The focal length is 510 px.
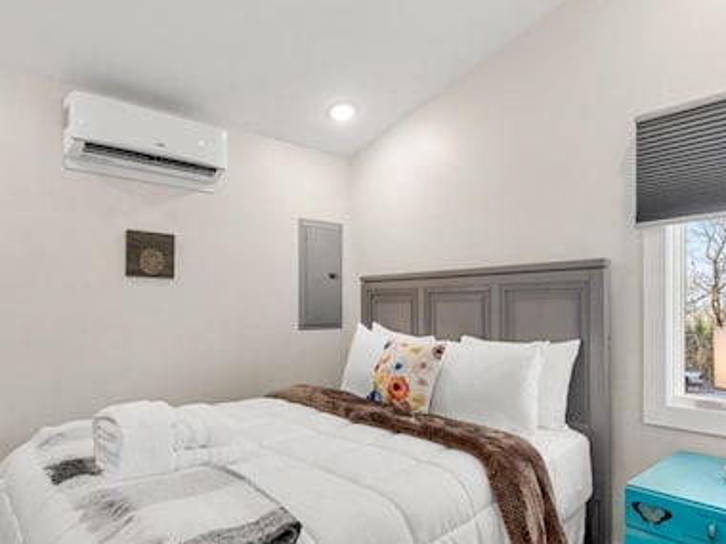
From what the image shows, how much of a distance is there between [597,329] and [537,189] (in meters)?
0.82

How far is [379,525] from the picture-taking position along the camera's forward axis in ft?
4.39

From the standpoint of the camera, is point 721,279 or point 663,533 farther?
point 721,279

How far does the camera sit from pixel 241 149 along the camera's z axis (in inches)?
134

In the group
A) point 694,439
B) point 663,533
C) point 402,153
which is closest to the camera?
point 663,533

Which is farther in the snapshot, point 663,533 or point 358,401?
point 358,401

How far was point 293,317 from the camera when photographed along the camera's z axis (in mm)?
3593

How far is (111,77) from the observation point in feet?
9.02

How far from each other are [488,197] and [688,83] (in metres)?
1.08

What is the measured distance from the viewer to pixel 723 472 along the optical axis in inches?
72.9

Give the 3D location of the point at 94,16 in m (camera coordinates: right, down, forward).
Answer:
(-1.17, -1.10, 2.38)

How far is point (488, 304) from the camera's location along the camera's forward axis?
114 inches

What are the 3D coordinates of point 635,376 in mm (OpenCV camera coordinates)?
(1265, 498, 2338)

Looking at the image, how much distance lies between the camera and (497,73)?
3.04 m

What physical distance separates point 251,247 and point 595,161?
208cm

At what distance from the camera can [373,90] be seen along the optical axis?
10.6 ft

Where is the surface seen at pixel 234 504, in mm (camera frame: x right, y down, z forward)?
(-341, 621, 1309)

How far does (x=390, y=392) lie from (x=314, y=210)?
1.67 meters

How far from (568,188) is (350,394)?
159cm

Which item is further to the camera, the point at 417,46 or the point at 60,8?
the point at 417,46

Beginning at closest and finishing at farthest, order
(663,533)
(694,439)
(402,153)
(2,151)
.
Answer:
(663,533), (694,439), (2,151), (402,153)

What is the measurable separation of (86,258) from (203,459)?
1515mm

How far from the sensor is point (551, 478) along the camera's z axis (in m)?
1.97
